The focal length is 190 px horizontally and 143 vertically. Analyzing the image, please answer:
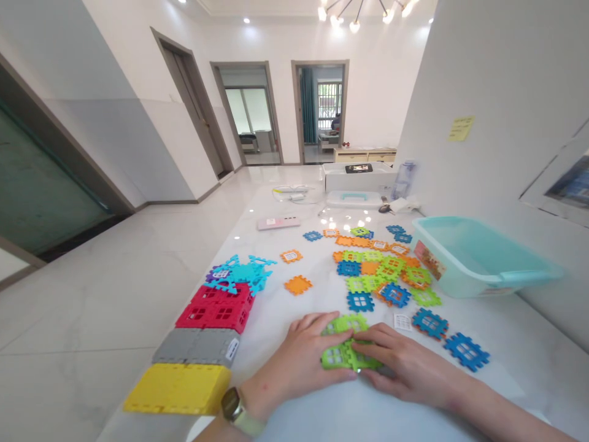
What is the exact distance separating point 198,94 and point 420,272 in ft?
12.47

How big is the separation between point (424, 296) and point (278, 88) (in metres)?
4.25

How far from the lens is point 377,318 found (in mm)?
346

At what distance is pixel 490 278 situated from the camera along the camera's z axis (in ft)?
0.93

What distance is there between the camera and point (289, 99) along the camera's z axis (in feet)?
10.68

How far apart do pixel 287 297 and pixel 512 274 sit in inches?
16.39

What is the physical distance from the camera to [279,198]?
2.932 feet

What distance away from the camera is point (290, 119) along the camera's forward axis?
11.407ft

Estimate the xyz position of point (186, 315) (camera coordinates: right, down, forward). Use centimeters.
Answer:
(-18.9, 22.1, 36.6)

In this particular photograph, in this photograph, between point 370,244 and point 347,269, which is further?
point 370,244

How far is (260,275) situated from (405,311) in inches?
12.09

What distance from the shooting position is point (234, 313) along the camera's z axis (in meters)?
0.35

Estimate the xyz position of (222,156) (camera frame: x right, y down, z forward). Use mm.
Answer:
(-1341, -1621, 3839)

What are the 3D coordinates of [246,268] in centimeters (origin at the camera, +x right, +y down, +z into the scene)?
(-10.3, 14.0, 44.1)

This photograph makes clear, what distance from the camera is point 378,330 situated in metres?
0.29

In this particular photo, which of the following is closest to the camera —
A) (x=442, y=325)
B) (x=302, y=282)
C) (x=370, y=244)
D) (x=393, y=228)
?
(x=442, y=325)

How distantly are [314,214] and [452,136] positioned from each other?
0.54 m

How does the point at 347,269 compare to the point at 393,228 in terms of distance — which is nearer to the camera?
the point at 347,269

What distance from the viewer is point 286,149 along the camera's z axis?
3.86 meters

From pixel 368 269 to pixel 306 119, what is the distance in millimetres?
7532

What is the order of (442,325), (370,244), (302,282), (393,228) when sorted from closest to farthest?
1. (442,325)
2. (302,282)
3. (370,244)
4. (393,228)

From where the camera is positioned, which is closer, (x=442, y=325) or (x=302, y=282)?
(x=442, y=325)

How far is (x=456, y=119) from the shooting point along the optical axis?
0.49m
